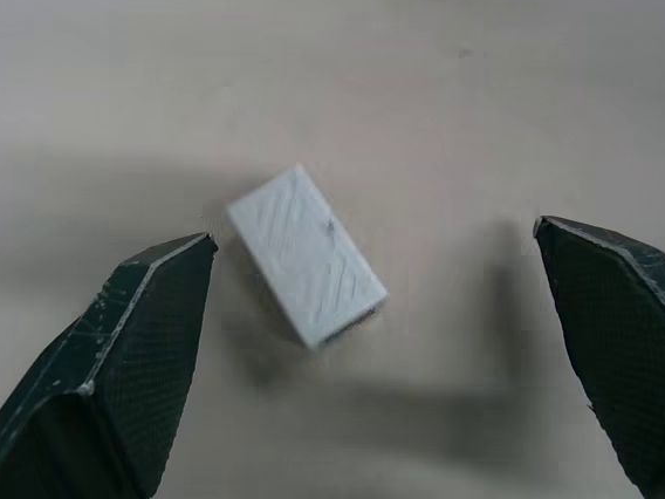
Estimate the camera's range to the small white plastic coupler.
Answer: About 3.6 inches
The small white plastic coupler: how wide?
Answer: About 0.7 inches
Length of the small white plastic coupler (longest side)?
Answer: About 1.4 inches
